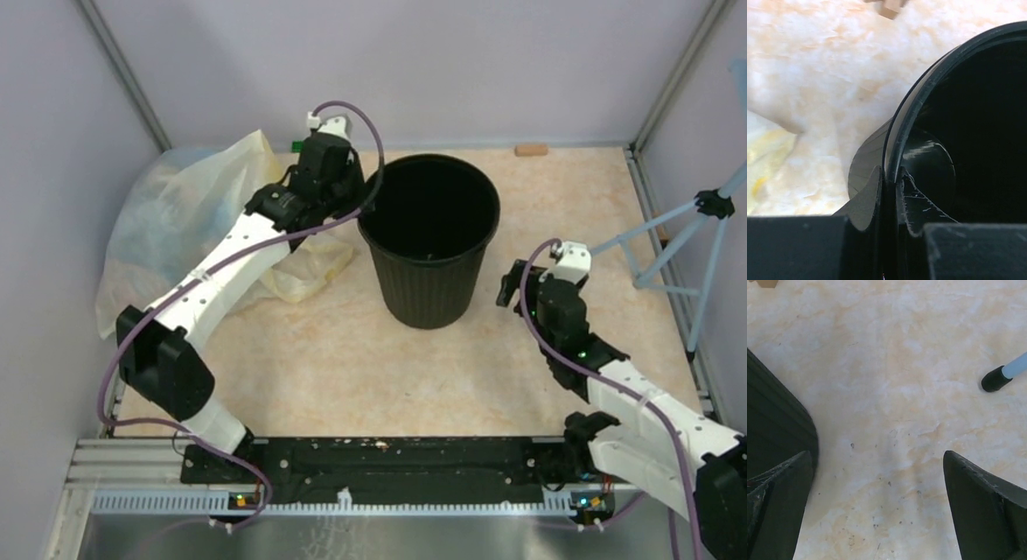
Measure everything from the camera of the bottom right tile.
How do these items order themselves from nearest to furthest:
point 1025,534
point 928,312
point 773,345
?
1. point 1025,534
2. point 928,312
3. point 773,345

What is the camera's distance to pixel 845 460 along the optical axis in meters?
0.27

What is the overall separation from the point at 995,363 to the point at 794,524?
0.25 metres

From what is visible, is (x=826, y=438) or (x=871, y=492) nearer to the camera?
(x=871, y=492)

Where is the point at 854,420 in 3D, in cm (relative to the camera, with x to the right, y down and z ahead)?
(-3.6, 0.0, 28.4)

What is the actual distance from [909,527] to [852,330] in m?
0.24

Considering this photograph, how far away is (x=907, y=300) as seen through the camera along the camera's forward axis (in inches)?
12.85

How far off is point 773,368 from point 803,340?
53mm

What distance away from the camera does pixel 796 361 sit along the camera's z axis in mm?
328

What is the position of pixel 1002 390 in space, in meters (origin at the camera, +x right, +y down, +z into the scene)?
(0.117, -0.030, 0.264)

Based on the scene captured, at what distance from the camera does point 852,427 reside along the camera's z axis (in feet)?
0.93

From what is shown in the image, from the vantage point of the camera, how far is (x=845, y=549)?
24.0 cm

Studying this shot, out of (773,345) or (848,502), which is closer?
(848,502)

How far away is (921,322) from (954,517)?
0.25 meters

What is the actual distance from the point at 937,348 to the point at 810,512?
22.3 centimetres

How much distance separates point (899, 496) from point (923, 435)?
0.07 meters

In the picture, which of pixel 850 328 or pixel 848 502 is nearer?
pixel 848 502

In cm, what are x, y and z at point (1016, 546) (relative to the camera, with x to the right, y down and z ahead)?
(3.5, 3.4, 7.0)

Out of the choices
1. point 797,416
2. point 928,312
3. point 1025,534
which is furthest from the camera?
point 928,312

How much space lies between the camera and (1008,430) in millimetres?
249

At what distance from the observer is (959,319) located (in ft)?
0.99

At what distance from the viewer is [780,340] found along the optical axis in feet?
1.13

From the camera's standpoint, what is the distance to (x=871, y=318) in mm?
328
